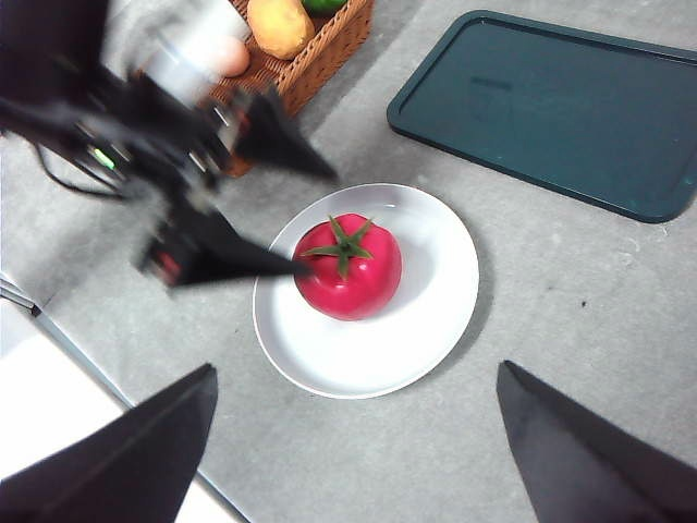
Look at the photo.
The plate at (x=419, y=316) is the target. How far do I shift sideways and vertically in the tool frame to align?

Move the gripper 4.7 cm right and 10.2 cm down.

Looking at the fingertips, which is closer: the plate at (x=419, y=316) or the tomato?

The tomato is nearest.

